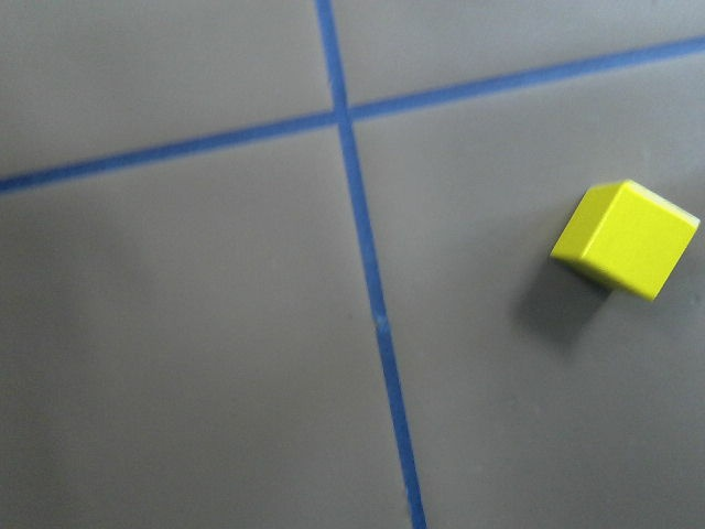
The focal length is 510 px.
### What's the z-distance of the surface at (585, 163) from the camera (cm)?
32.8 centimetres

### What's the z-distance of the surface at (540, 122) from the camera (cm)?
32.6 centimetres

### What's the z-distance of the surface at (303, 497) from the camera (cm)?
34.9 centimetres

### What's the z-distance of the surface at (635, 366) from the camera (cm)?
33.9 centimetres

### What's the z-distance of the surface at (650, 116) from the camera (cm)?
32.4 centimetres

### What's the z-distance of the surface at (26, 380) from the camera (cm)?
34.5 centimetres

